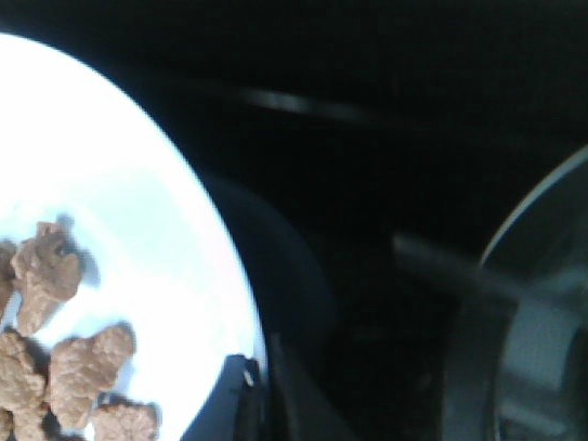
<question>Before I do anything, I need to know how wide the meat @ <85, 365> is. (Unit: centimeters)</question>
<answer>roughly 1.9 centimeters</answer>
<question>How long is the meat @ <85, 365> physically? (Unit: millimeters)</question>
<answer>Best guess, 29 millimeters.</answer>
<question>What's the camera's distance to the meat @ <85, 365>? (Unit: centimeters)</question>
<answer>14.4 centimeters.</answer>
